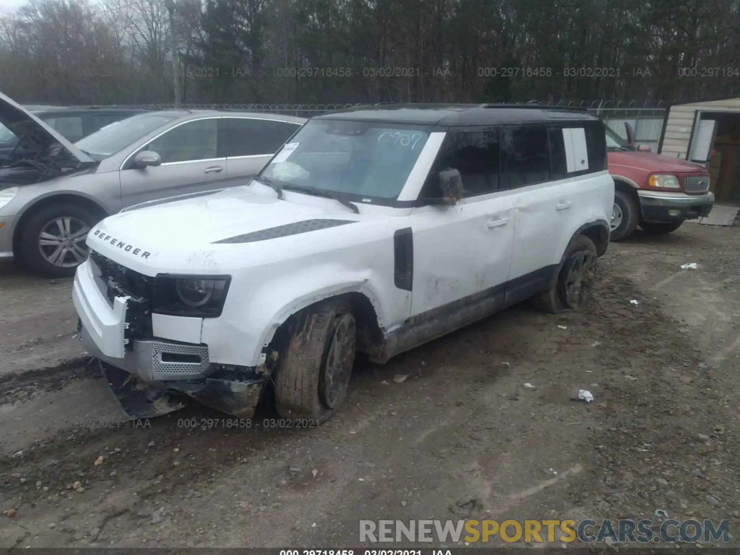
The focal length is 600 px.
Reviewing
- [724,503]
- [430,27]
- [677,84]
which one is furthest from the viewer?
[430,27]

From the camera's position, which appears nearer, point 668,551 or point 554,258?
point 668,551

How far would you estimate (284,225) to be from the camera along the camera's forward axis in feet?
11.8

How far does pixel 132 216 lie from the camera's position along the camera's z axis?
3.84m

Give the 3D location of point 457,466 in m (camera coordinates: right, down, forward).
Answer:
(0.50, 1.09, 3.43)

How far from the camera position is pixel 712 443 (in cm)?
381

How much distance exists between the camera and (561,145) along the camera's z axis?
17.9 feet

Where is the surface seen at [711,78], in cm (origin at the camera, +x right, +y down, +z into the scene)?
(1289, -753, 2256)

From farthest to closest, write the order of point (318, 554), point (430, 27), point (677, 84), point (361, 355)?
point (430, 27) → point (677, 84) → point (361, 355) → point (318, 554)

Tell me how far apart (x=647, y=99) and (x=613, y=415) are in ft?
77.6

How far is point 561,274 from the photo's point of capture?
5.86m

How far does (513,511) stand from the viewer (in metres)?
3.08

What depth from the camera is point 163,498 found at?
3.02 m

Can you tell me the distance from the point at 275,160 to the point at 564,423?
3.02 meters

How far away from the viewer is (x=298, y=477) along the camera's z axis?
128 inches

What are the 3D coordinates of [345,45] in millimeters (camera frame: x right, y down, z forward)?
(-1231, -11578, 29800)

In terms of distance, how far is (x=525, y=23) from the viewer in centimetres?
2687

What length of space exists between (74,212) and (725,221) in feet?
38.6

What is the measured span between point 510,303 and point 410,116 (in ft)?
5.98

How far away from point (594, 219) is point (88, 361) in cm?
473

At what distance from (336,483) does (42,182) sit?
4859mm

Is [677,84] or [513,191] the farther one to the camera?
[677,84]

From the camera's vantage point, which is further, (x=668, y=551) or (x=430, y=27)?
(x=430, y=27)
